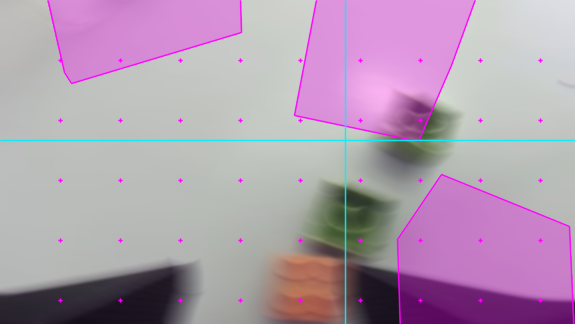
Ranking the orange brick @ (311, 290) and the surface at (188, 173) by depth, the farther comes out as the surface at (188, 173).
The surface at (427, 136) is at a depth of 202 mm.
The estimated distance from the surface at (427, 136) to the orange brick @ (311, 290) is 113 mm.
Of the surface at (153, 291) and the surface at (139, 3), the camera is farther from the surface at (139, 3).
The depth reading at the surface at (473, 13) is 274 mm.
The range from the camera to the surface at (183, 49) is 238 mm.
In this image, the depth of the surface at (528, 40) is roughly 268 mm.
